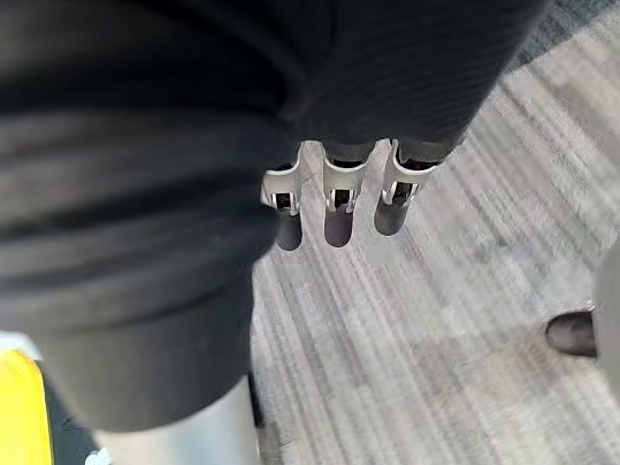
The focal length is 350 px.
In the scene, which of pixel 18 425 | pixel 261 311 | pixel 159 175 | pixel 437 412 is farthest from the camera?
pixel 261 311

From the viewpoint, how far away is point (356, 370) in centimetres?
59.7

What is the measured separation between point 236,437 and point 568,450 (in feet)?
1.877

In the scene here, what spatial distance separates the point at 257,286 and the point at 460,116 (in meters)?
0.703

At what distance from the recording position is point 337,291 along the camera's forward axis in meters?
0.655

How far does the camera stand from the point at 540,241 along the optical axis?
20.45 inches

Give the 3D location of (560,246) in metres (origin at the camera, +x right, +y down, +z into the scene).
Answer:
(0.371, 0.022, 0.505)

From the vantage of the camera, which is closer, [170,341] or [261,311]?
[170,341]

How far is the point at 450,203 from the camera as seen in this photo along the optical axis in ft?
1.966

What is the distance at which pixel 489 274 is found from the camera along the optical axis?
21.25 inches

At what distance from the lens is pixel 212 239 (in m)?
0.055

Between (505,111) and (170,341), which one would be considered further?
(505,111)

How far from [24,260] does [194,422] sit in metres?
0.038

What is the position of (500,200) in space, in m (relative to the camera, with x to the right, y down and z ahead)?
(0.309, -0.050, 0.561)

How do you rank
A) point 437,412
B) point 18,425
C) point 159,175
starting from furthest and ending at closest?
point 437,412
point 18,425
point 159,175

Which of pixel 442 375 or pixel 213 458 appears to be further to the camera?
pixel 442 375

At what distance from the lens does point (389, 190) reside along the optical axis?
0.145 m

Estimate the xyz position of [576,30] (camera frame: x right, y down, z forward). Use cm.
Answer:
(43.2, -32.6, 57.2)

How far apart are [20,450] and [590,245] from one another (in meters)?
0.746

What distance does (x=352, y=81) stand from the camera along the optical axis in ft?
0.211

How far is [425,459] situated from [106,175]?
62.1 centimetres

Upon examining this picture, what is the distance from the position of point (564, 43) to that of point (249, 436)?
0.749 meters

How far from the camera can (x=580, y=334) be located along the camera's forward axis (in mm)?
433
